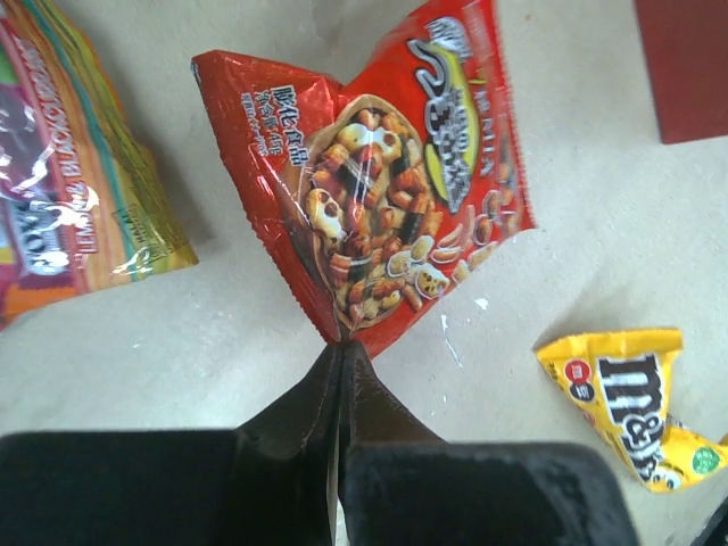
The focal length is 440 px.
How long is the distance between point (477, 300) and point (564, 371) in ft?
0.199

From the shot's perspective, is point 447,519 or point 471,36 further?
point 471,36

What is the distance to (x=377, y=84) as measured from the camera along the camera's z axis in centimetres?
11.9

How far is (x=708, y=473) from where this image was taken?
22.7cm

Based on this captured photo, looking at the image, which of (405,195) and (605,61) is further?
(605,61)

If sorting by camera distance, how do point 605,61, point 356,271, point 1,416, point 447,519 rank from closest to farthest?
point 447,519 < point 356,271 < point 1,416 < point 605,61

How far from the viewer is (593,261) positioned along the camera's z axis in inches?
9.28

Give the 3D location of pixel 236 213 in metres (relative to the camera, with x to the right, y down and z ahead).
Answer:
(-0.058, -0.028, 0.193)

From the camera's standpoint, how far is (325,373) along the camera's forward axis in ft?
0.363

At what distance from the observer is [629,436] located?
0.216 m

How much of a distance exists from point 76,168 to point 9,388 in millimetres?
109

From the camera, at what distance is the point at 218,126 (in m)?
0.109

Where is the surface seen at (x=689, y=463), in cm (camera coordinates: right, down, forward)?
(16.6, 9.7, 22.6)

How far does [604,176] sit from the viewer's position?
0.228 meters

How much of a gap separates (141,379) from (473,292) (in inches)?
6.37

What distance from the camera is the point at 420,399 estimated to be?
0.228m

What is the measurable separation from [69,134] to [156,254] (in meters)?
0.047
